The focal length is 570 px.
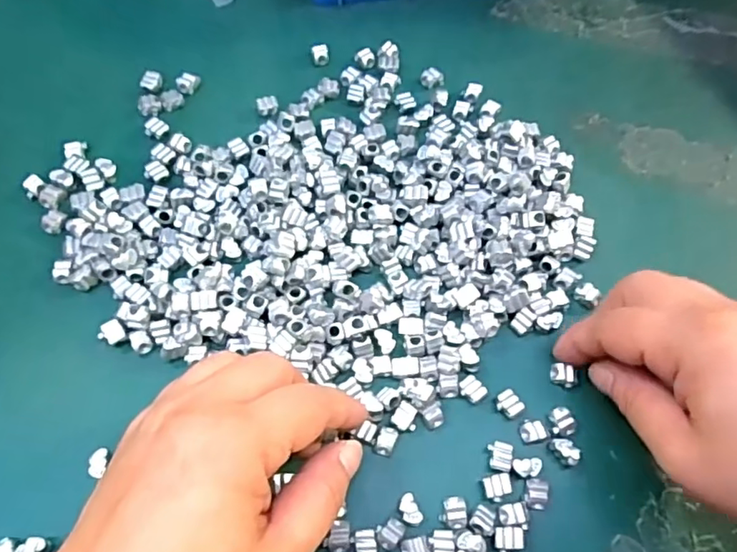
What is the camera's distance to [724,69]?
34.5 cm

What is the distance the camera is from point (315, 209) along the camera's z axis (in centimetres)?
29.4

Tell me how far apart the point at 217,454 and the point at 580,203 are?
22.4cm

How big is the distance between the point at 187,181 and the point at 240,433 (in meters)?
0.165

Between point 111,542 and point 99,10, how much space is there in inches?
12.68

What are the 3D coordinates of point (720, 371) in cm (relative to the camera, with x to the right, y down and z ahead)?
(11.8, 3.2, 19.1)

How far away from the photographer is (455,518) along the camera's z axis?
237mm

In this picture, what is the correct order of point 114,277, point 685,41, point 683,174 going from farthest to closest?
point 685,41 → point 683,174 → point 114,277

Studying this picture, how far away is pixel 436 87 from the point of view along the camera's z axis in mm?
333

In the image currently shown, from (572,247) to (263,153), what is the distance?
0.167 meters

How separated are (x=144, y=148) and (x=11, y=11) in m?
0.145

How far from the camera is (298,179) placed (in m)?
0.292

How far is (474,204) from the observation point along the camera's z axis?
0.296m

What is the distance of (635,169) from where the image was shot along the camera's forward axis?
31.8 cm

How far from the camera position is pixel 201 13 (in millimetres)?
359

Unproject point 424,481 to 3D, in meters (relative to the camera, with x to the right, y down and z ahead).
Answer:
(0.024, 0.089, 0.247)

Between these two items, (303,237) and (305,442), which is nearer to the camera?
(305,442)

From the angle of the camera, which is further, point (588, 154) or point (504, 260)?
point (588, 154)

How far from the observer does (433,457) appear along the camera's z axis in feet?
0.824

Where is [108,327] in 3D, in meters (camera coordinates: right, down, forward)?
(-0.121, 0.024, 0.264)

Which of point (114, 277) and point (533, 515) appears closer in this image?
point (533, 515)

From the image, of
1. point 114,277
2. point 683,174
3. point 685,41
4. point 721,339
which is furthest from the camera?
point 685,41

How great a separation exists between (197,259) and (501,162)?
0.166 meters
